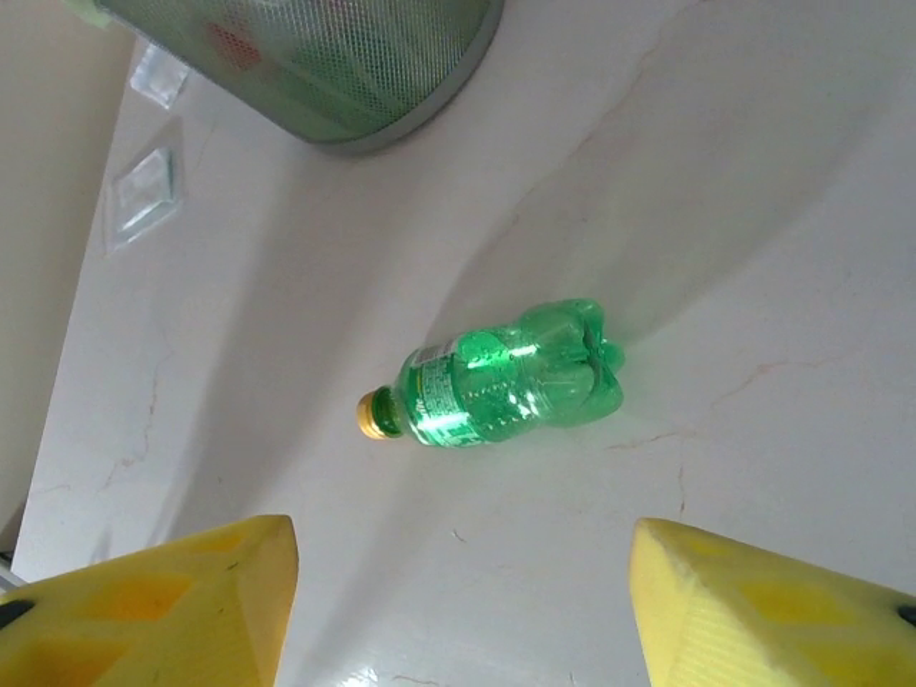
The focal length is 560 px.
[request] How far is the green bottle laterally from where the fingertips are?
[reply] 0.023 meters to the right.
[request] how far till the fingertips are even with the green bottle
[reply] 0.162 meters.
